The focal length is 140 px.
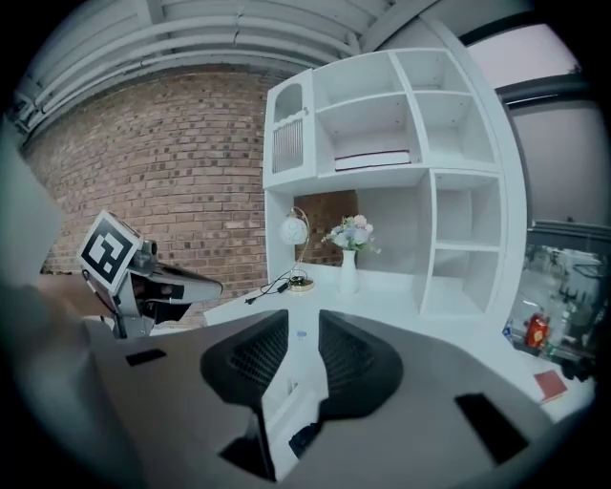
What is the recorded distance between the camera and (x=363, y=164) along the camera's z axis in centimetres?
45.2

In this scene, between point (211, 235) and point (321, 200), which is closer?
point (211, 235)

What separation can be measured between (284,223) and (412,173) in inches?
21.69

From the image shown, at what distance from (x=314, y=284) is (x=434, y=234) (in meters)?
0.58

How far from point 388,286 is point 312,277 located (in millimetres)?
419

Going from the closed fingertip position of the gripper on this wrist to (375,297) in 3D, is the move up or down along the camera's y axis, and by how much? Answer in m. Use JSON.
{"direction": "down", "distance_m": 0.185}

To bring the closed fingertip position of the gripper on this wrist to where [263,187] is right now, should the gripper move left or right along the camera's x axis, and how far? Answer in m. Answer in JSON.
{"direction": "left", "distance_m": 0.205}

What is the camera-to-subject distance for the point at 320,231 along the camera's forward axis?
1.11 m

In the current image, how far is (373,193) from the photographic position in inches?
41.27

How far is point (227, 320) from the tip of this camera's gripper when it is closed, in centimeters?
46.0

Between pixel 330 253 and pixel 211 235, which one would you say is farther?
pixel 330 253

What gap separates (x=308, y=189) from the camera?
2.399 ft

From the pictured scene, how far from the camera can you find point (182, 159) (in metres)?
0.68

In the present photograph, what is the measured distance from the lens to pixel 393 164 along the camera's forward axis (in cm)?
40.3

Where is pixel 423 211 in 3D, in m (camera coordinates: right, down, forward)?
(0.449, -0.120, 0.459)

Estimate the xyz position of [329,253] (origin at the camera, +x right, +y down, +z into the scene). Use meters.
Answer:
(0.189, 0.088, 1.157)

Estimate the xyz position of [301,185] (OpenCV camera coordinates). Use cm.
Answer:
(-2.6, -27.1, 65.7)

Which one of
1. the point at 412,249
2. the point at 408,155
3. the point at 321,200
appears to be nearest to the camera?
the point at 408,155

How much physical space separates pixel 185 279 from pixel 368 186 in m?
0.74

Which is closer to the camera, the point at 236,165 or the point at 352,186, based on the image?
the point at 352,186

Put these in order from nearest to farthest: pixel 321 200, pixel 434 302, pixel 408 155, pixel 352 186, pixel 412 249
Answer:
pixel 408 155 → pixel 434 302 → pixel 352 186 → pixel 412 249 → pixel 321 200

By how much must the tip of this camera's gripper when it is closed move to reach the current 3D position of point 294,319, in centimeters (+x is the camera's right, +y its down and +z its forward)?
(-3.4, 20.5, 34.3)

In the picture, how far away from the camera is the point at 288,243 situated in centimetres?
62.8

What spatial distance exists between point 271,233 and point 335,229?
32.3cm

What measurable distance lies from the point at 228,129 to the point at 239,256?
2.899 ft

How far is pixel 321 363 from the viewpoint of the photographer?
27.4cm

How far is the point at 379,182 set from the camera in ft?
1.87
